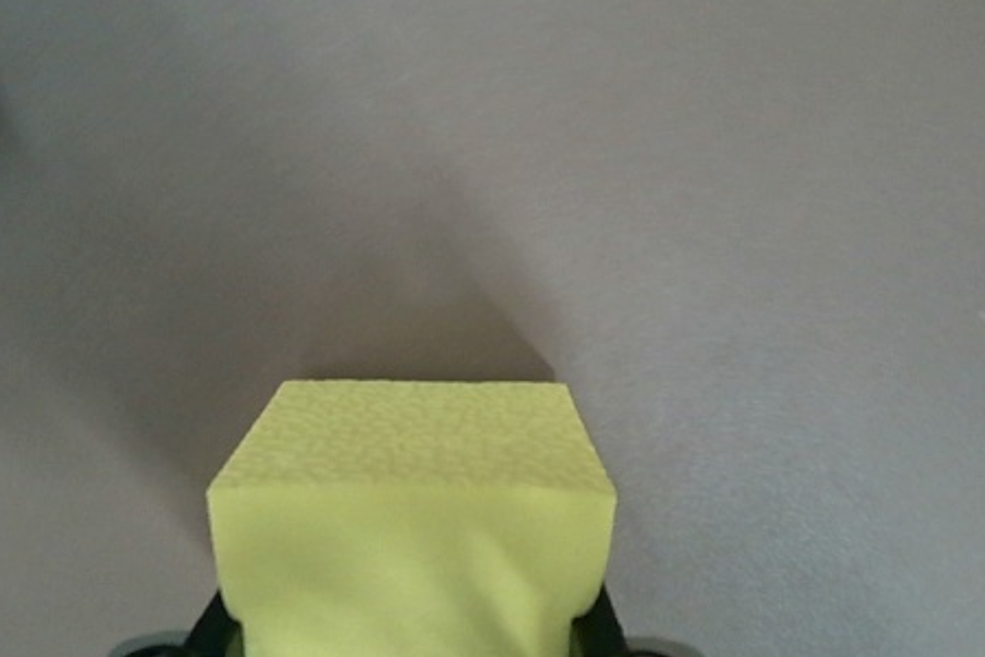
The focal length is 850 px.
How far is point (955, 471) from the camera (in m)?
0.194
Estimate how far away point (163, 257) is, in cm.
18.0
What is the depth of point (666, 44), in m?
0.176
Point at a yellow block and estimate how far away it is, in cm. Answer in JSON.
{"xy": [412, 528], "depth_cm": 12.6}
